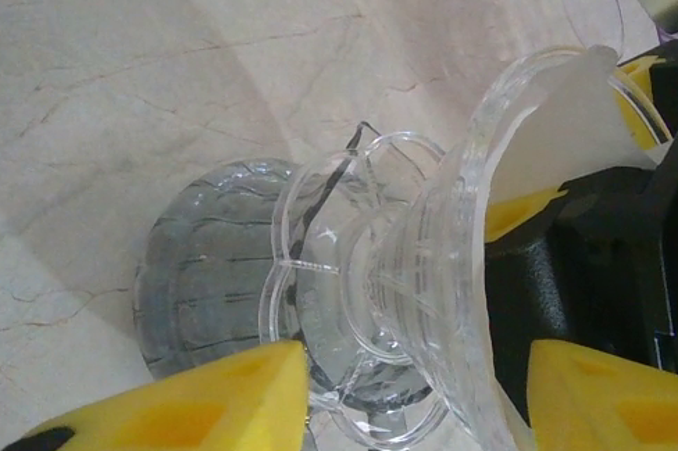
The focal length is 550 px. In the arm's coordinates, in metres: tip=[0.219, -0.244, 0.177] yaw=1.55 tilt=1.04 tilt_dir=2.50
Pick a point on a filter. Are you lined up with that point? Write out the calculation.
Filter: at (574, 145)
Going straight down, the gripper lands at: (110, 357)
Offset right in the image ≈ 0.034 m
Offset up in the image ≈ 0.046 m
Image right, in the arm's axes = (cos(yaw), sin(yaw)) = (cos(1.55), sin(1.55)) = (0.021, 1.000)
Image up, in the arm's axes = (-sin(yaw), cos(yaw)) = (-1.000, 0.021)
Move = offset right × image right + offset up × image up = 0.034 × (0.021, 1.000) + 0.046 × (-1.000, 0.021) = (-0.045, 0.035) m
Goal = tip + move = (0.219, -0.244) + (-0.045, 0.035) = (0.174, -0.209) m
Distance to move = √((-0.045)² + 0.035²) = 0.057 m
Lined up (within 0.02 m)? 0.057 ≥ 0.02, so no
